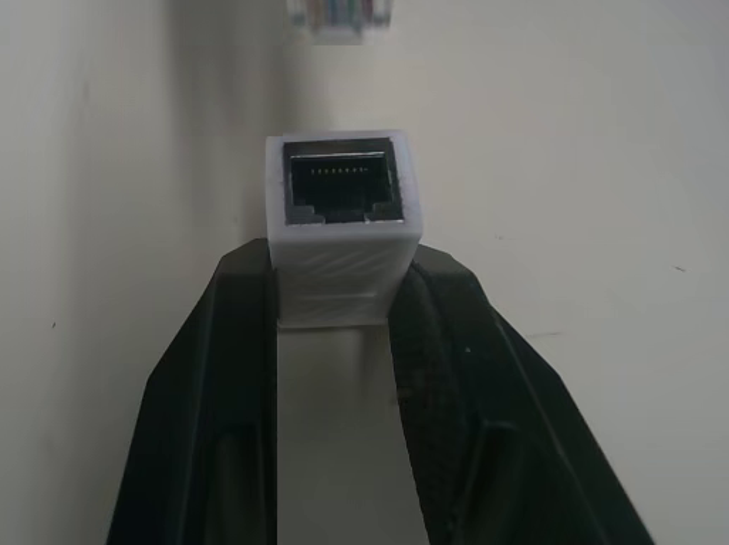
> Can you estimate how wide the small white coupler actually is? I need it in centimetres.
Just about 2.1 centimetres.
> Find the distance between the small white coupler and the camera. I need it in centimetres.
Estimated at 7.8 centimetres.
